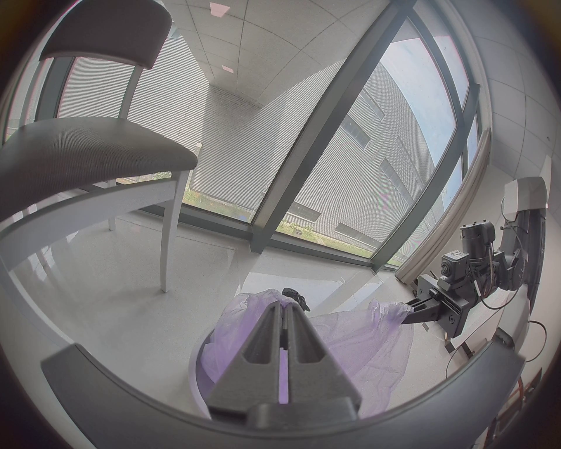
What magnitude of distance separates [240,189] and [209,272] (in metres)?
0.43

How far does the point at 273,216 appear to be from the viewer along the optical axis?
0.70 meters

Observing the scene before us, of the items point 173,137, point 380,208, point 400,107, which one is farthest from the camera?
point 380,208

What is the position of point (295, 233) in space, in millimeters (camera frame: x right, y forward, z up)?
(99, 1013, -59)

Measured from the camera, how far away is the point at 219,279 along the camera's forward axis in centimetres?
55.1

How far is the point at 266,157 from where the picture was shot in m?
0.70

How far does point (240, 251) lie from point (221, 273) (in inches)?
7.08

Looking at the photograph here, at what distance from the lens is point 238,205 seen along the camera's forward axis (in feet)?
2.63

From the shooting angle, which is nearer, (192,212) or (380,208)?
(192,212)

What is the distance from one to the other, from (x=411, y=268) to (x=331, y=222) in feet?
5.05

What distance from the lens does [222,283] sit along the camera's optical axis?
543mm

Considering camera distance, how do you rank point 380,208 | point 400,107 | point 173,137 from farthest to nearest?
1. point 380,208
2. point 400,107
3. point 173,137

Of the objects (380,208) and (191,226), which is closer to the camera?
(191,226)

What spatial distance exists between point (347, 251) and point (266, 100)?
4.164ft

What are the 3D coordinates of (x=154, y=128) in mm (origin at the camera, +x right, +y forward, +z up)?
(-563, 472, 429)

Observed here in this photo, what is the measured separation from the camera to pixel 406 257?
1809 millimetres

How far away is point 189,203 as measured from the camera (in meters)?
0.72

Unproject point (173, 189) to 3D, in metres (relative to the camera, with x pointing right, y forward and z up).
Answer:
(-0.204, 0.246, 0.066)

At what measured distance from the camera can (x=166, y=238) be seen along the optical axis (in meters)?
0.30

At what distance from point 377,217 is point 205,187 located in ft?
4.23

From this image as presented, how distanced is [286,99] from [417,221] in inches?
60.10

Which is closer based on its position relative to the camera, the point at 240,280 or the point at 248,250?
the point at 240,280

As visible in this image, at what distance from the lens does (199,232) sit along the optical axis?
69.2 cm
